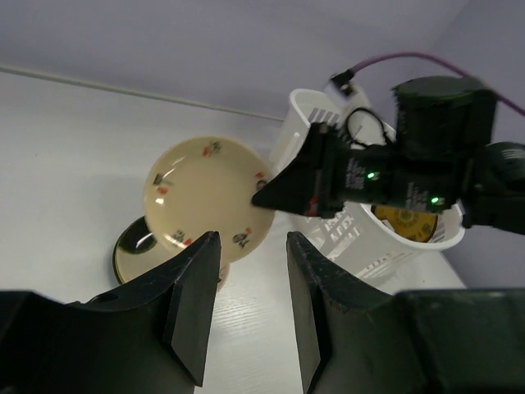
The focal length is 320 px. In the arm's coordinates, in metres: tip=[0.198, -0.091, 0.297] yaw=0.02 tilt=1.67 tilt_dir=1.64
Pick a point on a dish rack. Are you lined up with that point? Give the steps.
Dish rack: pixel (354, 238)
Where the gripper would land, going straight down: (140, 393)
Error right in the image ~ 0.252 m
Error up in the image ~ 0.220 m
Image right, in the arm's axes = (cos(yaw), sin(yaw)) = (cos(0.02), sin(0.02)) = (1.000, 0.020)
Image up, in the arm's axes = (-sin(yaw), cos(yaw)) = (-0.020, 1.000)
Move = error right * image right + error up * image up = 0.252 * (1.000, 0.020) + 0.220 * (-0.020, 1.000) = (0.248, 0.225) m
New position = tip + move = (0.198, -0.091) + (0.248, 0.225) = (0.446, 0.134) m
Length of the move = sqrt(0.248**2 + 0.225**2) = 0.335 m
Lined up (within 0.02 m)? 0.335 >= 0.02, so no
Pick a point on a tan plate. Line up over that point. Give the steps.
Tan plate: pixel (203, 182)
Where the gripper would land, going straight down: (140, 393)
Error right in the image ~ -0.002 m
Error up in the image ~ 0.191 m
Image right, in the arm's axes = (cos(yaw), sin(yaw)) = (cos(0.02), sin(0.02)) = (1.000, 0.020)
Image up, in the arm's axes = (-sin(yaw), cos(yaw)) = (-0.020, 1.000)
Move = error right * image right + error up * image up = -0.002 * (1.000, 0.020) + 0.191 * (-0.020, 1.000) = (-0.006, 0.191) m
New position = tip + move = (0.198, -0.091) + (-0.006, 0.191) = (0.192, 0.100) m
Length of the move = sqrt((-0.006)**2 + 0.191**2) = 0.191 m
Lined up before the move (within 0.02 m)? 0.191 >= 0.02, so no
